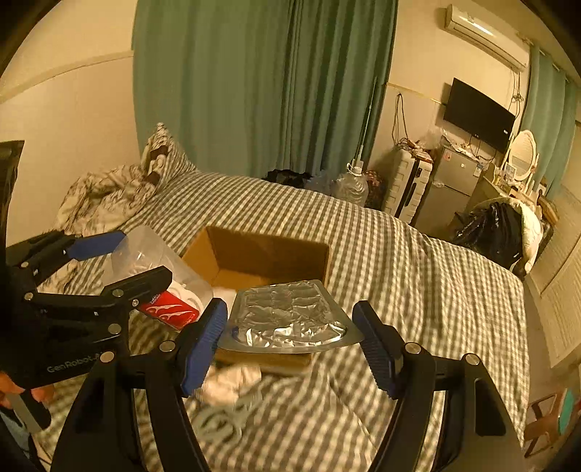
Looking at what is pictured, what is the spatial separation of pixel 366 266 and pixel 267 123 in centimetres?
172.5

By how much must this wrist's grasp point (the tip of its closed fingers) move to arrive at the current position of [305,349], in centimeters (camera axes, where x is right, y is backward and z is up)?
(0.6, 3.6, -1.2)

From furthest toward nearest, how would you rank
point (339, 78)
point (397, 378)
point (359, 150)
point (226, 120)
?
point (359, 150)
point (339, 78)
point (226, 120)
point (397, 378)

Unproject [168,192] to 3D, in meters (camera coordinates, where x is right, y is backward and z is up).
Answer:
(-0.363, -0.591, 0.151)

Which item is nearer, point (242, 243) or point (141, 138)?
point (242, 243)

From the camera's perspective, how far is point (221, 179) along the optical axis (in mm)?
675

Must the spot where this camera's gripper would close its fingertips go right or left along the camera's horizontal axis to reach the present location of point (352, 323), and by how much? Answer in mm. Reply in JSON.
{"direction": "right", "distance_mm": 30}

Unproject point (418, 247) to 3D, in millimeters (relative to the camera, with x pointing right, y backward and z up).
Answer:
(329, -505, -10)

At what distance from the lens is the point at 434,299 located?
1.245 feet

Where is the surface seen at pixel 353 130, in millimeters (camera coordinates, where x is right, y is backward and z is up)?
(572, -1770, 1003)

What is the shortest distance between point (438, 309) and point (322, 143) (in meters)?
1.90

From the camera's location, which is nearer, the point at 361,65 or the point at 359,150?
the point at 361,65

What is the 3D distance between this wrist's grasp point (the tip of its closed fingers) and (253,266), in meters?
0.28

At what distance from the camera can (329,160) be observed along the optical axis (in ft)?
6.52

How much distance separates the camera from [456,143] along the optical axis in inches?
52.55

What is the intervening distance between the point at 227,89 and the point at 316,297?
4.662 feet

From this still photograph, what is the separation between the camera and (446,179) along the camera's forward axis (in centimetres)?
134.3

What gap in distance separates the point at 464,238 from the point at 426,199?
0.61m

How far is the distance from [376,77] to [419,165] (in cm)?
85.8

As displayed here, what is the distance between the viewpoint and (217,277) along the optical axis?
40.7 cm

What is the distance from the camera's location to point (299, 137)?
1.94 meters

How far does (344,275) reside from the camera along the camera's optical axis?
0.42 meters

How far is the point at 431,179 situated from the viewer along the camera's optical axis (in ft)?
4.66

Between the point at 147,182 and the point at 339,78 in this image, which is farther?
the point at 339,78

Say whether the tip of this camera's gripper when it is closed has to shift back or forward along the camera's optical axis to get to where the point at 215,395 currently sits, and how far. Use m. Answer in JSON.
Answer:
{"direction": "forward", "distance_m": 0.099}

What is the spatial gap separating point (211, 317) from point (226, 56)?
1.45 metres

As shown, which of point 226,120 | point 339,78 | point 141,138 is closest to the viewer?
point 141,138
